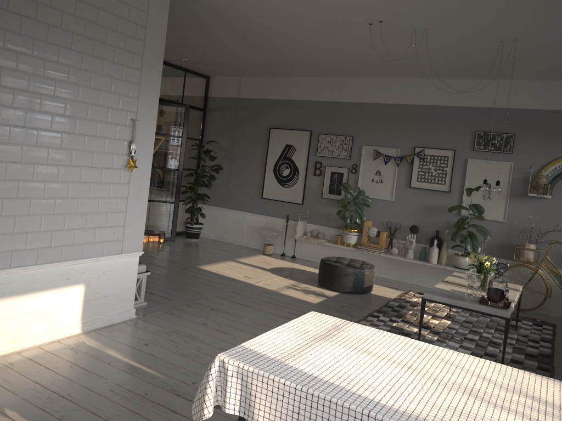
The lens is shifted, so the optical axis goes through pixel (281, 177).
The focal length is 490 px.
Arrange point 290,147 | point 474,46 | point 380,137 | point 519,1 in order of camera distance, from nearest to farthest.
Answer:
point 519,1, point 474,46, point 380,137, point 290,147

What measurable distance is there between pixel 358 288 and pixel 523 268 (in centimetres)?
227

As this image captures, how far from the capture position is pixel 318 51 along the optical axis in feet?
20.3

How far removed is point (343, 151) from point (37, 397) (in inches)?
224

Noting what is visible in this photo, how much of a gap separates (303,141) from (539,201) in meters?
3.58

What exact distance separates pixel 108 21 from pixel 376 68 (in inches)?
161

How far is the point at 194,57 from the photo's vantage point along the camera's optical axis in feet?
24.7

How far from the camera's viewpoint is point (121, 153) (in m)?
3.98

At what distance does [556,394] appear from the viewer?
1.79 m

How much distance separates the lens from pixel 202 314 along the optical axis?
4.64m

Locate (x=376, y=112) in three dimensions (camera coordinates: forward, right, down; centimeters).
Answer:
(748, 147, -100)

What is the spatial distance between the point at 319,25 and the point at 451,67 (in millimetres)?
2119

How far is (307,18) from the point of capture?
4871 mm

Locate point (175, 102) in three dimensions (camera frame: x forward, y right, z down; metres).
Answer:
(8.43, -1.83, -1.30)

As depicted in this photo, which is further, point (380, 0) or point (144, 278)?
point (144, 278)

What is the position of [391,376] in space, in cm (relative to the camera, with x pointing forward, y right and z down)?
(178, 40, 73)

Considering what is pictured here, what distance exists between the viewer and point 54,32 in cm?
336

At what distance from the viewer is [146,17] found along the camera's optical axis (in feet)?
13.3

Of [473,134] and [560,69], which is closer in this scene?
[560,69]

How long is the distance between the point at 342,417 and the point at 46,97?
2896mm

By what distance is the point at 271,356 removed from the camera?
1.84 metres

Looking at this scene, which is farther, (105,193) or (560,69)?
(560,69)

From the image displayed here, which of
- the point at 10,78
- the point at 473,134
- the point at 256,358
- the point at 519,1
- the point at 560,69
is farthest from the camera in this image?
the point at 473,134
